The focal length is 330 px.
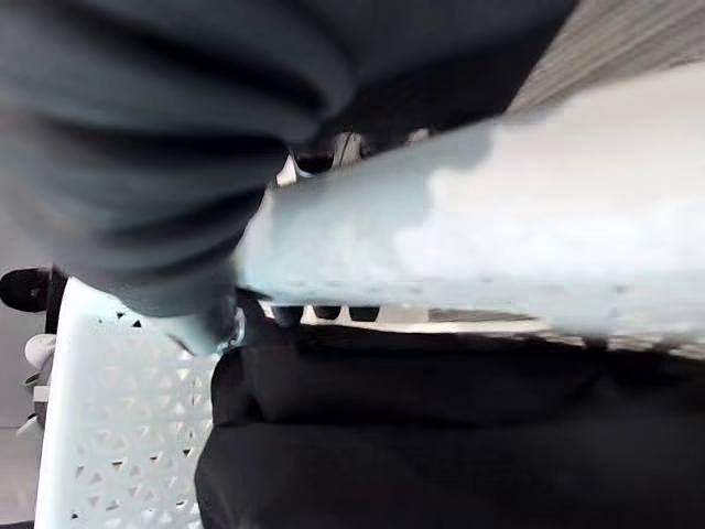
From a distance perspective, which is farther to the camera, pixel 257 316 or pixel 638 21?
pixel 638 21

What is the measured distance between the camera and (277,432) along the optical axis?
0.442 feet

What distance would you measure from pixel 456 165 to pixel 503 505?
11.2 cm

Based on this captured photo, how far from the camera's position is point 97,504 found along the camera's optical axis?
179 mm

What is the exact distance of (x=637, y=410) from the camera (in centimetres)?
16.4

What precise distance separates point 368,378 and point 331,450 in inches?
1.38

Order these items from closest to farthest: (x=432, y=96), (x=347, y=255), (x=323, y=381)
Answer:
1. (x=432, y=96)
2. (x=347, y=255)
3. (x=323, y=381)

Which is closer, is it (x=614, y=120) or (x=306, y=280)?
(x=614, y=120)

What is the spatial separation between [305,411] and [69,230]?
4.42 inches

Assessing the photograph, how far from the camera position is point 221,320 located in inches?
4.19

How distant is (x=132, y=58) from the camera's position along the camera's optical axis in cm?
3.2

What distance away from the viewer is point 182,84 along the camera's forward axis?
0.118 feet

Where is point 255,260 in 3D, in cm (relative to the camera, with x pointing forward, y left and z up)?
(9.8, 2.6, 0.5)

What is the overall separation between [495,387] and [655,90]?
146mm

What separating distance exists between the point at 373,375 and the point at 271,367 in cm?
4.8

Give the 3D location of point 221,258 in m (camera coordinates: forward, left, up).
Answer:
(0.078, 0.028, 0.005)

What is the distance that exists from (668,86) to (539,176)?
24mm

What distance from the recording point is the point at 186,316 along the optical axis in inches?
3.73

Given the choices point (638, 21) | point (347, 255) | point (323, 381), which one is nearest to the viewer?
point (347, 255)

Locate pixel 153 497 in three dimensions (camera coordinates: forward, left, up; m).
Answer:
(0.190, 0.109, -0.126)

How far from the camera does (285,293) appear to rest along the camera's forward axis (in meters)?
0.11

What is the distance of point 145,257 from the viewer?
0.204 feet
